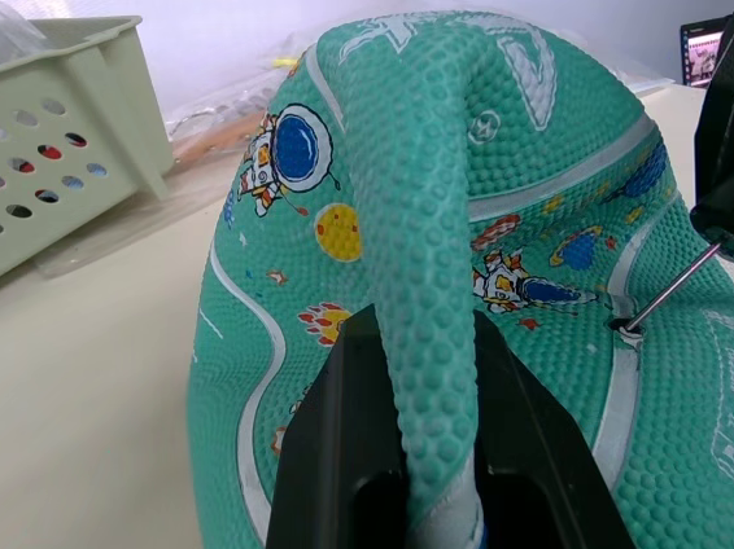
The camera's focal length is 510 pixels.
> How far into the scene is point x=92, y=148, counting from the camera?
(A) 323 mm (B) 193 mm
A
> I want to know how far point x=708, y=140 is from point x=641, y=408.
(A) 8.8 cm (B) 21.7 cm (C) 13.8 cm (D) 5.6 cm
D
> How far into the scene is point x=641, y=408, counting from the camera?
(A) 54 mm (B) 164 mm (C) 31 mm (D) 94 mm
D
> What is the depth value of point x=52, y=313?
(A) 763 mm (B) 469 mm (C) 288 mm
C
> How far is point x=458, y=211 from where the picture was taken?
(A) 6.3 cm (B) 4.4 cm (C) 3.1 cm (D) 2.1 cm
A
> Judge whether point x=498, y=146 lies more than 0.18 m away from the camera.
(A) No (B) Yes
A
